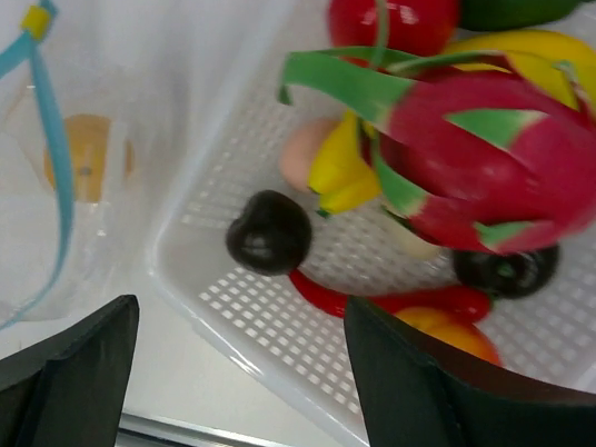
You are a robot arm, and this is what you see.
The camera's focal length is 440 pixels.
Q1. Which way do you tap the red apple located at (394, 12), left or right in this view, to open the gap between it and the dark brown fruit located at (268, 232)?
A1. right

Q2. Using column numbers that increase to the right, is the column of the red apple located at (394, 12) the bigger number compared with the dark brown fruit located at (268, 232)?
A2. yes

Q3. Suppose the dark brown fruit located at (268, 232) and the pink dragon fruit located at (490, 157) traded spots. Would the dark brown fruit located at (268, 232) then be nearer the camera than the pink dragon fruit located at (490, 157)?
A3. yes

